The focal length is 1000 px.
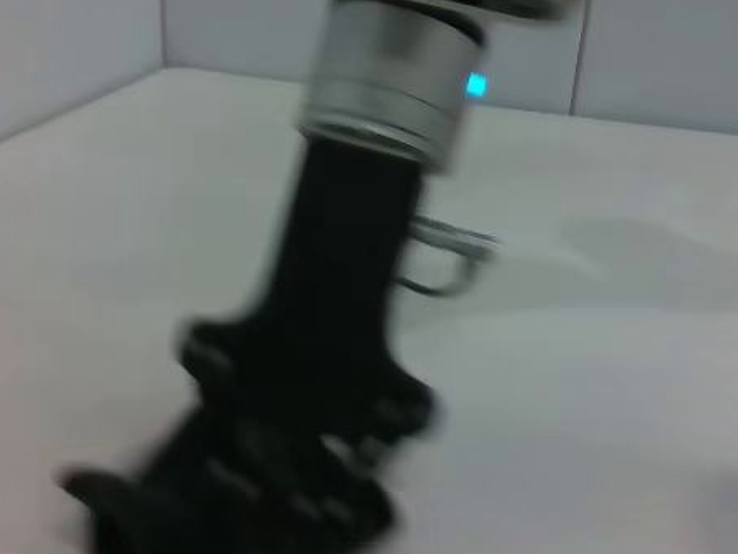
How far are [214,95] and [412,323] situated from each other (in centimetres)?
43.8

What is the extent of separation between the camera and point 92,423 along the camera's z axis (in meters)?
0.421

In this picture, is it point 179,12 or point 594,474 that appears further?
point 179,12

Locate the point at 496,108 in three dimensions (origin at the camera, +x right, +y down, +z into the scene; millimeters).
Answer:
(115, -152, 905)

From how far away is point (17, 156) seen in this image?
0.706 meters

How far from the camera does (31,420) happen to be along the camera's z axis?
420mm

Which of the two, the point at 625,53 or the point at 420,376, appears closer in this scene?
the point at 420,376

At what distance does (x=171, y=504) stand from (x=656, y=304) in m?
0.329

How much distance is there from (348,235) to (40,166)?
430mm

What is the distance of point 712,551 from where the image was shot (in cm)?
37.7

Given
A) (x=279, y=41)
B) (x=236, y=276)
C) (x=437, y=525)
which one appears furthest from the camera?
(x=279, y=41)

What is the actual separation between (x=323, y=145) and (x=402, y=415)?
0.098 meters

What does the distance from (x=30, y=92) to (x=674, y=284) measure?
49.1 centimetres

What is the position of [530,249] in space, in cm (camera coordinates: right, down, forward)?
(10.0, -1.7, 62.0)

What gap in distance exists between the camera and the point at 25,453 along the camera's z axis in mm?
400

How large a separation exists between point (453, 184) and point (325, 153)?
15.70 inches

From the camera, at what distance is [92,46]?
0.834m

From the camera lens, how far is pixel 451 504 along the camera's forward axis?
0.391 meters

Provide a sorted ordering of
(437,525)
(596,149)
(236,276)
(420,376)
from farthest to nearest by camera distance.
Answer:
(596,149), (236,276), (420,376), (437,525)

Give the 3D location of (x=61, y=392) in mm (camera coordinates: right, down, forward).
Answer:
(-136, 51, 441)

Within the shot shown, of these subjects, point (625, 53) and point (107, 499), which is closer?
point (107, 499)

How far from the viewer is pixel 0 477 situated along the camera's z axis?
385 mm

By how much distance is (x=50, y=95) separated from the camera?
78.6 cm
